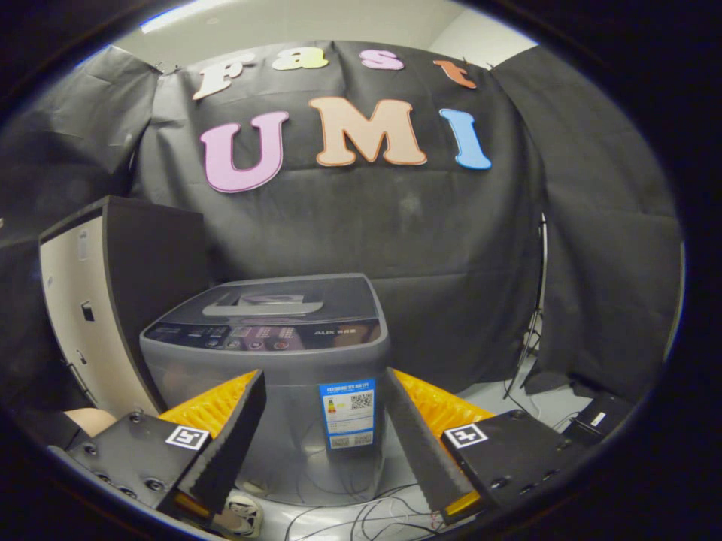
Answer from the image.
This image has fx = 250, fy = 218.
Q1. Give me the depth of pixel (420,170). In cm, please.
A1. 68.2 centimeters

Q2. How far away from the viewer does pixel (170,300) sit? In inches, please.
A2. 14.8 inches

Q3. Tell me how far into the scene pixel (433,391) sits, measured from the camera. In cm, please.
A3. 11.2 centimeters

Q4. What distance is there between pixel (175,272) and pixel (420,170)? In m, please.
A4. 0.720 meters

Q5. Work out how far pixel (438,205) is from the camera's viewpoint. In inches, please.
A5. 27.8 inches

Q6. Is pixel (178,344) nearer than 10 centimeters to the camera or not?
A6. no

